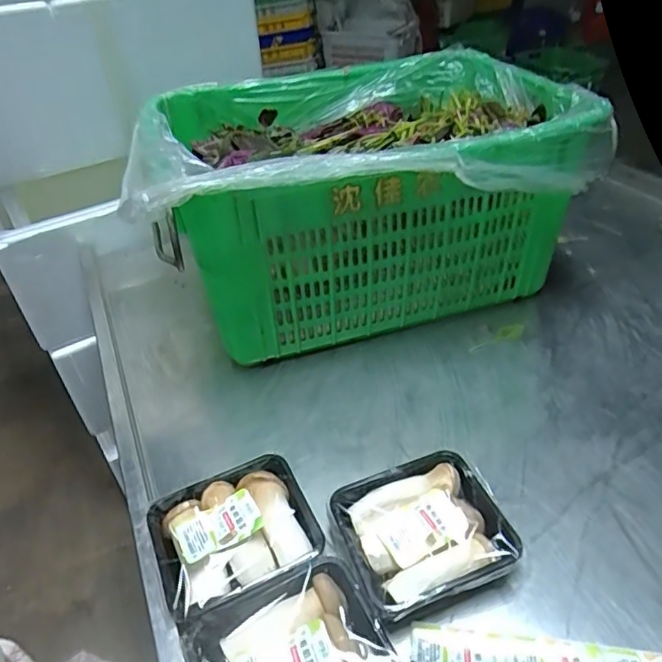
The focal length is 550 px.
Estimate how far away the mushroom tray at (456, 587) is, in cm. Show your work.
Edge pixels: (348, 565), (494, 501)
Actual span ≈ 16.5 cm
Span in pixels = √((494 - 348)² + (565 - 501)²) = 159 px
Distance = focal length × actual span / span in pixels = 550 × 16.5 / 159 = 57.1 cm
